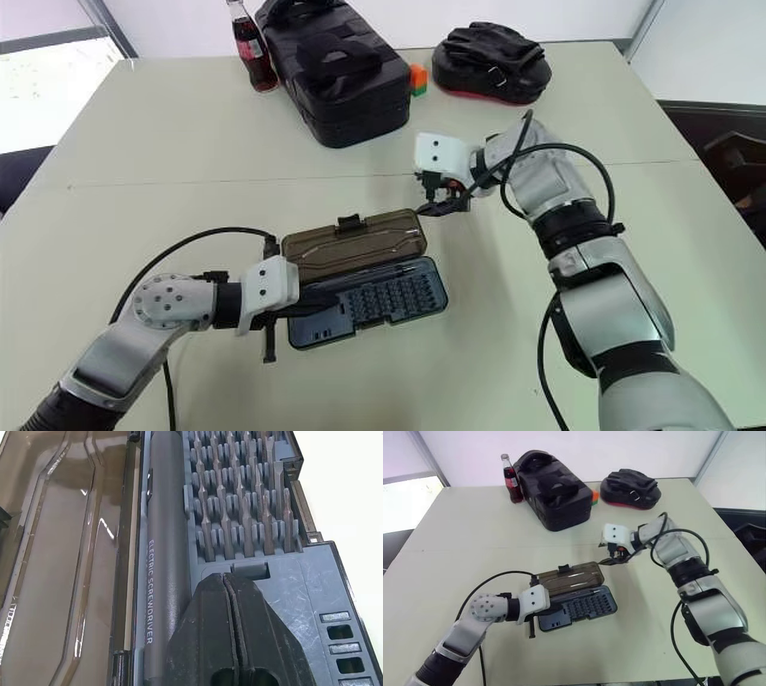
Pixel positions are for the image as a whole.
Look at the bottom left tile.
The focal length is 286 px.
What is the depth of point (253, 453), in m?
0.132
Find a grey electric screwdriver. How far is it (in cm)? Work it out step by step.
Pixel: (161, 539)
Opposite edges: (148, 567), (188, 568)
Apparent span = √((188 - 148)² + (568 - 567)²) = 40 px
Actual span ≈ 1.5 cm
Distance = focal length × actual span / apparent span = 286 × 1.5 / 40 = 10.7 cm
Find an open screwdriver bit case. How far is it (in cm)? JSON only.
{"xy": [309, 603], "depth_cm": 9.7}
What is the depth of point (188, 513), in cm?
11.7
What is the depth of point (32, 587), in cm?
13.6
